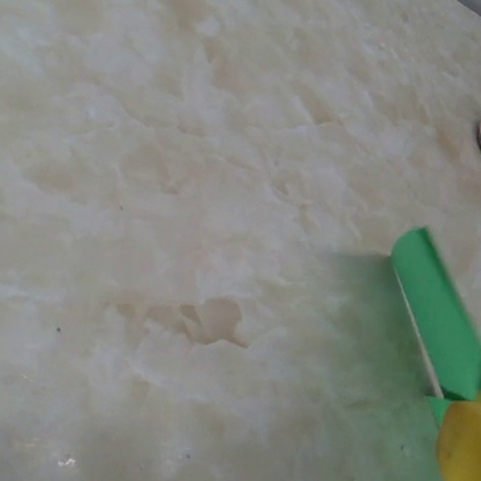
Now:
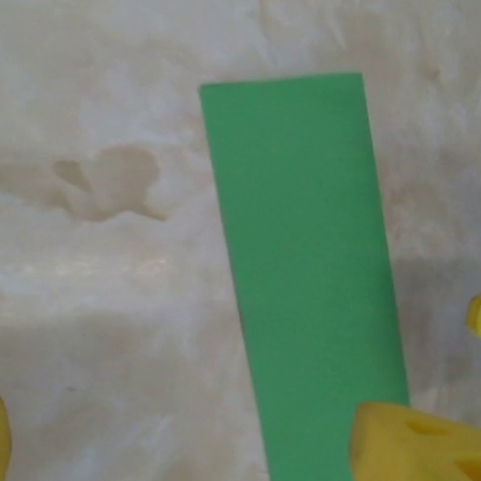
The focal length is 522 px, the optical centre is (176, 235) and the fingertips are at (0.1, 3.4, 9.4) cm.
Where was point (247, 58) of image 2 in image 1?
[294, 246]
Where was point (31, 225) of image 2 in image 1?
[166, 342]
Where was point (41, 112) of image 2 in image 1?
[173, 276]
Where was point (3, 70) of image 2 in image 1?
[154, 251]
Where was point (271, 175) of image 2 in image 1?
[316, 322]
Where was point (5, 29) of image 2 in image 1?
[156, 229]
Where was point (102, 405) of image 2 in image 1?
[207, 472]
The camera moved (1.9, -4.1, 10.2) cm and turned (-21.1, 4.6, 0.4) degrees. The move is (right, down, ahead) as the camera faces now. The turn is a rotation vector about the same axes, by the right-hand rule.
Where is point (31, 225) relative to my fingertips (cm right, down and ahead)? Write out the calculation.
In image 1: (166, 342)
Lens distortion: small
With the camera's turn undone = (166, 342) rotated by (21.1, -4.6, -0.4) degrees = (124, 148)
Parallax in x = 124 − 31 = 93 px
Pixels from centre = 124 − 176 = -52 px
Depth = (focal length × move right − pixels from centre × move ahead) ÷ parallax = (522 × 1.9 − (-52) × 10.2) ÷ 93 = (991.8 − (-530.4)) ÷ 93 = 1522.2 ÷ 93 = 16.4 cm
Right of the camera = (x − centre x) × depth ÷ focal length = (31 − 176) × 16.4 ÷ 522 = -4.6 cm
Down from the camera = (y − centre y) × depth ÷ focal length = (225 − 235) × 16.4 ÷ 522 = -0.3 cm
Offset = (right, down, depth) − fingertips = (-4.6, -0.3, 16.4) − (0.1, 3.4, 9.4) = (-4.7, -3.7, 7.0) cm
Is that point where the fingertips would close? no
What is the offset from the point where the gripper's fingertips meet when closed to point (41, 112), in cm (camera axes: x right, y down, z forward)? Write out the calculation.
In image 1: (173, 276)
Lens distortion: small
With the camera's turn undone = (173, 276) rotated by (21.1, -4.6, -0.4) degrees = (129, 79)
Parallax in x = 129 − 41 = 88 px
Pixels from centre = 129 − 176 = -47 px
Depth = (focal length × move right − pixels from centre × move ahead) ÷ parallax = (522 × 1.9 − (-47) × 10.2) ÷ 88 = (991.8 − (-479.4)) ÷ 88 = 1471.2 ÷ 88 = 16.7 cm
Right of the camera = (x − centre x) × depth ÷ focal length = (41 − 176) × 16.7 ÷ 522 = -4.3 cm
Down from the camera = (y − centre y) × depth ÷ focal length = (112 − 235) × 16.7 ÷ 522 = -3.9 cm
Offset = (right, down, depth) − fingertips = (-4.3, -3.9, 16.7) − (0.1, 3.4, 9.4) = (-4.4, -7.3, 7.3) cm
Is that point where the fingertips would close? no
